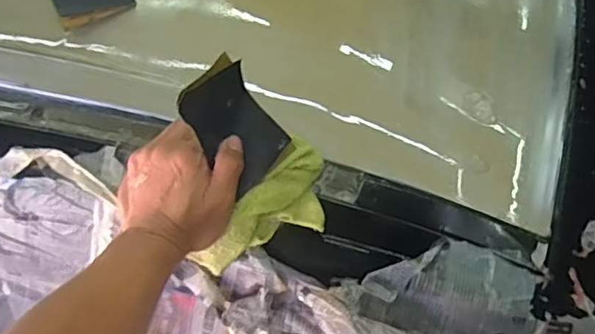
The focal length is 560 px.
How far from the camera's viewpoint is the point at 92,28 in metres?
0.585

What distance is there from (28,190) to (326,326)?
299 millimetres

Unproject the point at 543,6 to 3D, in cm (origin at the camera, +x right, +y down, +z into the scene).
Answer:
(30.1, -19.5, 63.9)

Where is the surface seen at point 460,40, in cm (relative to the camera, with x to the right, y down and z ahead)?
(18.4, -14.2, 60.5)

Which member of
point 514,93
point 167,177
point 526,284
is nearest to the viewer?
point 167,177

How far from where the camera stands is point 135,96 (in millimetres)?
576

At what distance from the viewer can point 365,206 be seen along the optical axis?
0.551 meters

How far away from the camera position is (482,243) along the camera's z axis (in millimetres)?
549

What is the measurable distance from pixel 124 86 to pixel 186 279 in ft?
0.639

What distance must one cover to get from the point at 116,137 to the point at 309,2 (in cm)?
23.4

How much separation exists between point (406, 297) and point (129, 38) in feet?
1.217

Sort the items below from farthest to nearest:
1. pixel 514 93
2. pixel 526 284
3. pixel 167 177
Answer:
pixel 514 93, pixel 526 284, pixel 167 177

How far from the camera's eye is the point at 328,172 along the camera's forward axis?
0.564m

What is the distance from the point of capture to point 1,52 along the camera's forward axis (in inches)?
22.71

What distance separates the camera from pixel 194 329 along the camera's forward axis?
64.3cm

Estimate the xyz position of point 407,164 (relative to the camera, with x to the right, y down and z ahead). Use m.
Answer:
(0.114, -0.003, 0.572)

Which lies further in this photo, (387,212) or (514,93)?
(514,93)

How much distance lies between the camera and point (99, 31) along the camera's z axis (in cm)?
58.4

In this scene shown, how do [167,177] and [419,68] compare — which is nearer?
[167,177]

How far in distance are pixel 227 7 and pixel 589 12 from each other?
452 mm

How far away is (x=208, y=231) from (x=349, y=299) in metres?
0.145

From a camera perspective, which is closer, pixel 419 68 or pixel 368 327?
pixel 368 327

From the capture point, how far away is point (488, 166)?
571mm
